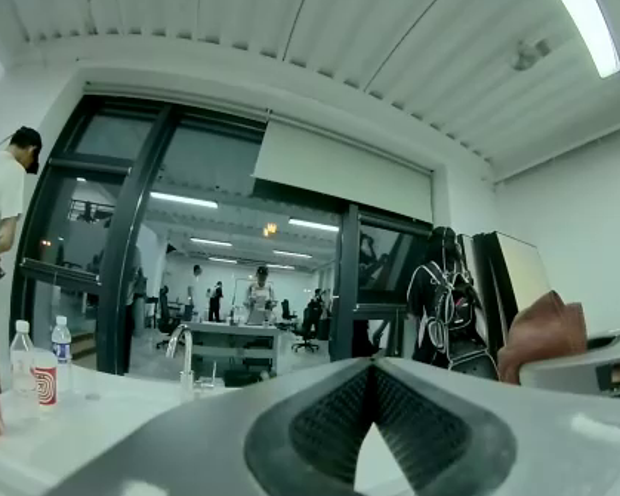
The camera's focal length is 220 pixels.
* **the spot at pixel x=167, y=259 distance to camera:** 502 cm.
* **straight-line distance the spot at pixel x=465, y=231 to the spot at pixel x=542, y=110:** 147 cm.
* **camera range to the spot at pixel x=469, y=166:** 200 cm.
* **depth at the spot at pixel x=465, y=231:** 180 cm.
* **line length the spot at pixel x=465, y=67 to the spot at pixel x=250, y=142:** 197 cm.
